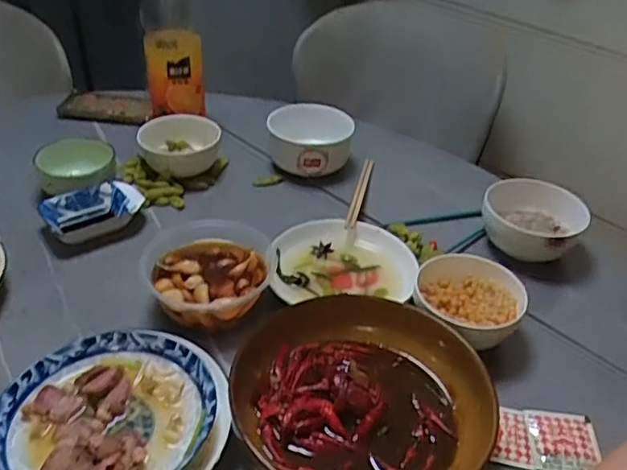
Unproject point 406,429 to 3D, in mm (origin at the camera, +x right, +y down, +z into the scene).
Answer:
(82, 173, 543)

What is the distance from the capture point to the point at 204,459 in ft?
1.682

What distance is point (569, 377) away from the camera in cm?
66.7

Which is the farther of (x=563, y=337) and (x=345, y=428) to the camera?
(x=563, y=337)

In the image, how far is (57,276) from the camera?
735 mm

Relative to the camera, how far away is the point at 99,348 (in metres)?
0.587

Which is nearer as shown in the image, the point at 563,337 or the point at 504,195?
the point at 563,337

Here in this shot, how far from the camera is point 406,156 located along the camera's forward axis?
0.985 m

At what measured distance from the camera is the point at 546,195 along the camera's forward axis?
81.7 cm

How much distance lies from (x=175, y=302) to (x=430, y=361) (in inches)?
10.43

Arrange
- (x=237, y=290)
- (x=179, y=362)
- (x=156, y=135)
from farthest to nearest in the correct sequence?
(x=156, y=135) > (x=237, y=290) > (x=179, y=362)

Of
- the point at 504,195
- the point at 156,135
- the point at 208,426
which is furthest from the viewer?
the point at 156,135

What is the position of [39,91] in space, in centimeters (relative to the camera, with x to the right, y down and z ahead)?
(-67.5, -35.3, 150.2)

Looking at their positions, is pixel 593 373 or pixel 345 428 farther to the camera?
pixel 593 373

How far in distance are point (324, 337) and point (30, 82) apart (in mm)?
1196

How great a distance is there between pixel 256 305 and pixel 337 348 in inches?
4.09

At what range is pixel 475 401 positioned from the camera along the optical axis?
54.3cm

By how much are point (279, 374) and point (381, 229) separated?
0.271 metres

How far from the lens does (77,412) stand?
0.552 meters

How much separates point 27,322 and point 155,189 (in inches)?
10.66

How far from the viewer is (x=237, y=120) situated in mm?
1019

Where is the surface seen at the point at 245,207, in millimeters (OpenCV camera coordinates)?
(-101, -42, 917)

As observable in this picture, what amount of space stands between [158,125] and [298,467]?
0.579m
